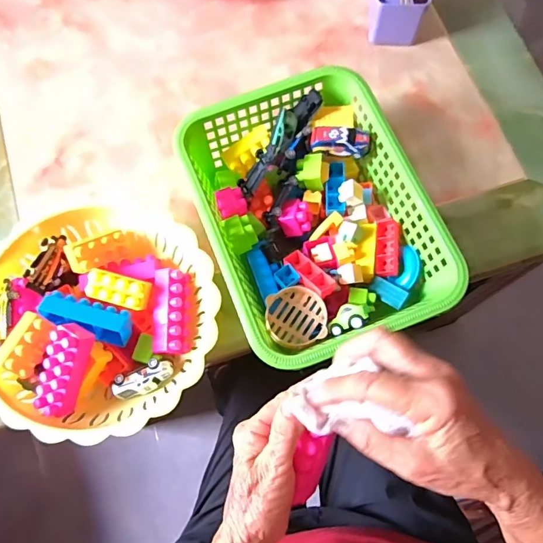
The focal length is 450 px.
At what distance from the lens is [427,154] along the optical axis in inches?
23.00

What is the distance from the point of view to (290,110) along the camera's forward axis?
51.9 centimetres

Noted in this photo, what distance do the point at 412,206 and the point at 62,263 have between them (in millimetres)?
376

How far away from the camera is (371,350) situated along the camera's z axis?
0.282 metres

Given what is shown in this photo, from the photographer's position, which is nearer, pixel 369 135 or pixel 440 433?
pixel 440 433

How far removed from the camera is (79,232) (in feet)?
1.637

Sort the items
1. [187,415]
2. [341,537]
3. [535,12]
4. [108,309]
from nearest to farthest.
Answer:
[341,537] < [108,309] < [187,415] < [535,12]

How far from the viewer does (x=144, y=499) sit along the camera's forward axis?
0.842 metres

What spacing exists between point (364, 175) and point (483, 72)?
0.244m

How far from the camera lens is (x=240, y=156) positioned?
1.739 ft

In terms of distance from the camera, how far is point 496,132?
577mm

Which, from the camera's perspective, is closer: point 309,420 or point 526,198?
point 309,420

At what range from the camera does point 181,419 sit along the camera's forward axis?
0.916m

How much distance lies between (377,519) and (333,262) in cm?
27.6

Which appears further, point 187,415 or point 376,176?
point 187,415

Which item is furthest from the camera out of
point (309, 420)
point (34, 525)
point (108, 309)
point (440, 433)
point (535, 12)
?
point (535, 12)

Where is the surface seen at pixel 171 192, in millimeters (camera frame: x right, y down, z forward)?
(-122, -93, 554)

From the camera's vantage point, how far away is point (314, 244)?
49.7 cm

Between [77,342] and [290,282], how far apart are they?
0.713 feet

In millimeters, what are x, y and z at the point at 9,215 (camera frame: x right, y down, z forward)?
(-321, -66, 551)

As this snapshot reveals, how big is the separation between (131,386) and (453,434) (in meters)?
0.310

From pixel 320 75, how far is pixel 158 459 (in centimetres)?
75.6

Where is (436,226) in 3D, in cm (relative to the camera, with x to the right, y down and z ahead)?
(16.3, -4.2, 45.1)
